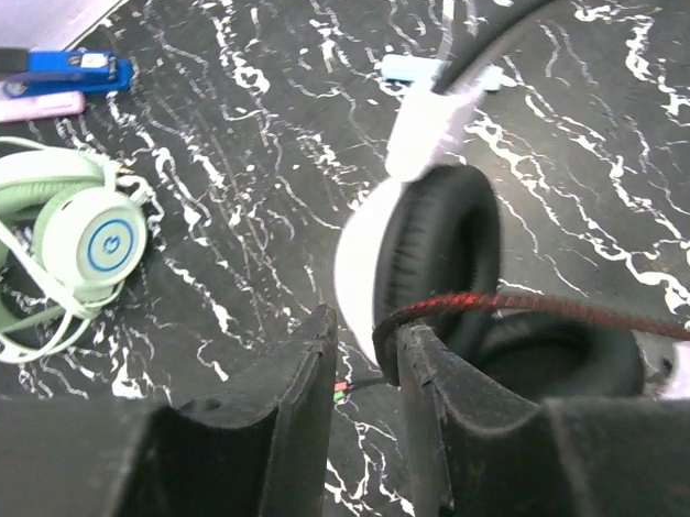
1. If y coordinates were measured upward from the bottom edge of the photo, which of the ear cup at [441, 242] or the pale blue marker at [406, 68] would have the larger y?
the pale blue marker
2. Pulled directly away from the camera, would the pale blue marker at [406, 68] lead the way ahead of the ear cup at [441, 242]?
yes
